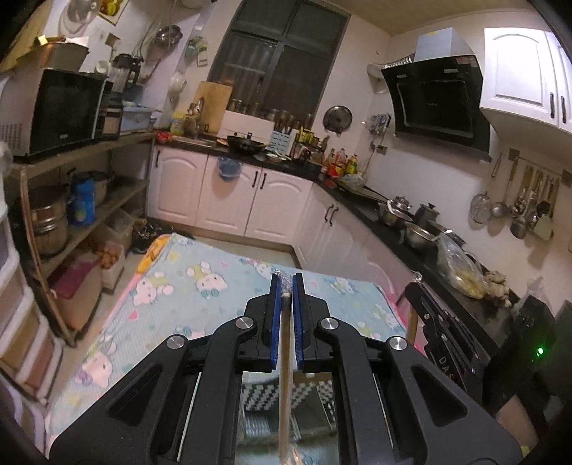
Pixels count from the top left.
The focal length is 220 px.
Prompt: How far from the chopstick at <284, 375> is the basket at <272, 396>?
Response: 0.22 metres

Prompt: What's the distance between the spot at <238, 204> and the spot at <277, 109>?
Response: 1.09 metres

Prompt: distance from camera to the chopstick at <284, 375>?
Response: 0.10 metres

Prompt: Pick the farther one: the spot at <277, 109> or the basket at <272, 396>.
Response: The spot at <277, 109>

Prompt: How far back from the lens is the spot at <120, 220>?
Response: 1.06 metres

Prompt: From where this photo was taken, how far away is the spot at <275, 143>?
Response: 2.02 metres

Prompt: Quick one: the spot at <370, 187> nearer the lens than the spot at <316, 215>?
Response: No

